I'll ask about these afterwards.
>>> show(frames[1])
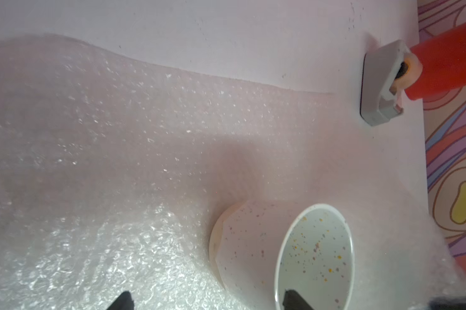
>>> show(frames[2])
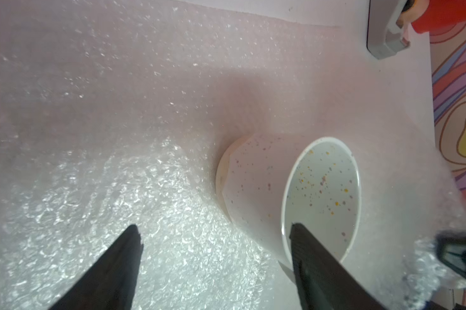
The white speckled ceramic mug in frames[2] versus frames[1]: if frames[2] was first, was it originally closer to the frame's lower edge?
No
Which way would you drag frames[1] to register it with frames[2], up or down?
Up
